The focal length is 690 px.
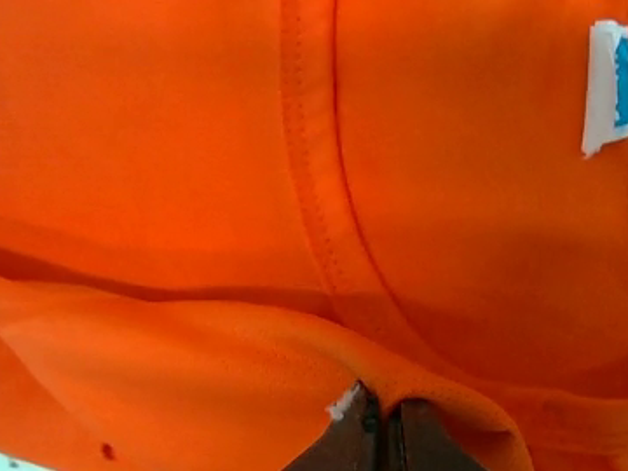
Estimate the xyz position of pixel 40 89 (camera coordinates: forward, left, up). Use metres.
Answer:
(0.236, 0.088, 0.047)

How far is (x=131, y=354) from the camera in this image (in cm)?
20.4

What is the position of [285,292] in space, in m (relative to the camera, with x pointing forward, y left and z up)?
(0.200, 0.008, -0.017)

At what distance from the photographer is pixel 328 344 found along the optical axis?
16.9 cm

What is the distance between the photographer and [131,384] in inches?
8.23

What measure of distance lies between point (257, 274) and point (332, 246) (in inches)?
1.10

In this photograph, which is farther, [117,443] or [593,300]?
[117,443]

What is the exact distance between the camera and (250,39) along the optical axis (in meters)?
0.195

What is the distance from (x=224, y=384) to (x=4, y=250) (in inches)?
4.35

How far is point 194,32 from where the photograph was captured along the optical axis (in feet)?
0.673

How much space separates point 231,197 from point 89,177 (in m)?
0.054

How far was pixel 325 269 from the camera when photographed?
0.191 meters

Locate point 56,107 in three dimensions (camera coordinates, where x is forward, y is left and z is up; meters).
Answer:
(0.233, 0.082, 0.041)

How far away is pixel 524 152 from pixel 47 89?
0.508 feet

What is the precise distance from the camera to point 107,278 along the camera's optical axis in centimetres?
23.2

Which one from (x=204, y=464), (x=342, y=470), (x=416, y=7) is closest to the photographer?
(x=342, y=470)

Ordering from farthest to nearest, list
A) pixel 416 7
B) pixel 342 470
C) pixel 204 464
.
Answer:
1. pixel 204 464
2. pixel 416 7
3. pixel 342 470

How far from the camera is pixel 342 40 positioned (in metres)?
0.184

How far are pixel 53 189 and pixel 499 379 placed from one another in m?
0.158

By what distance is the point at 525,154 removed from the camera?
16.3cm

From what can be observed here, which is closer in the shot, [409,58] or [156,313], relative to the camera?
[409,58]

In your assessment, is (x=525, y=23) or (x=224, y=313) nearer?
(x=525, y=23)
